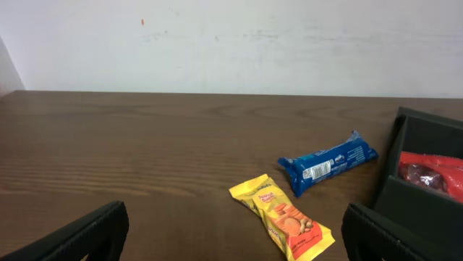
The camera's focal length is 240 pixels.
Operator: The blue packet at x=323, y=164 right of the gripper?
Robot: yes
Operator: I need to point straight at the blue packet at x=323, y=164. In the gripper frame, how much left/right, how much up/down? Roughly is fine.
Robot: right 5 inches, then down 4 inches
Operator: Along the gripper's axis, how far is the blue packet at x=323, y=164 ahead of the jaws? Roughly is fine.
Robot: 8 inches
